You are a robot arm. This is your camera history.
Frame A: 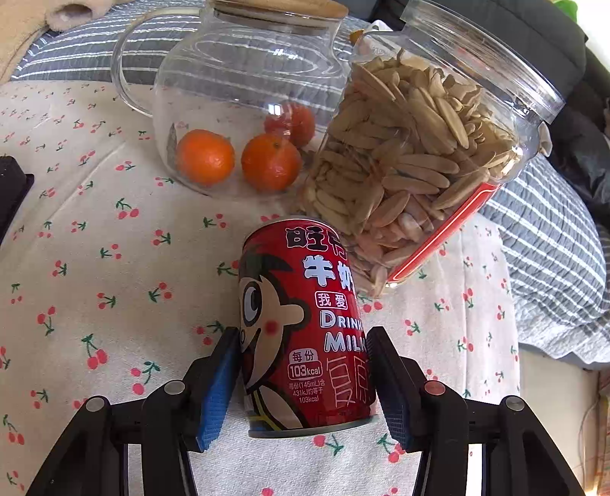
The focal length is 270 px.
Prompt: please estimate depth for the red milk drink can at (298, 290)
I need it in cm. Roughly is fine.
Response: 9 centimetres

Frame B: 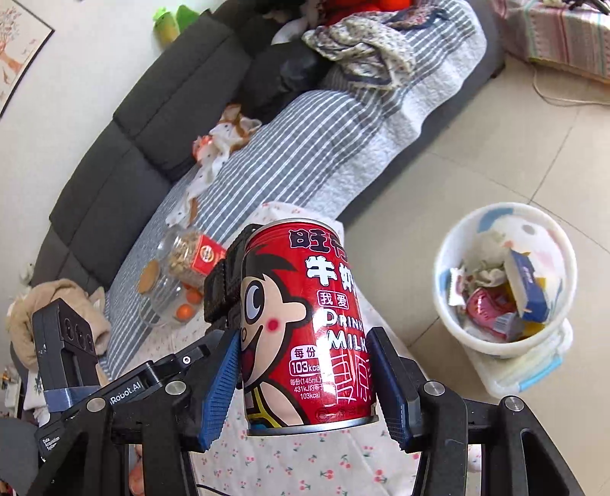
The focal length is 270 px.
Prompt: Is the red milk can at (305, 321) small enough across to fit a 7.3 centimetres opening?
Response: yes

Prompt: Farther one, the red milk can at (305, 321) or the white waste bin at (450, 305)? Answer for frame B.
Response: the white waste bin

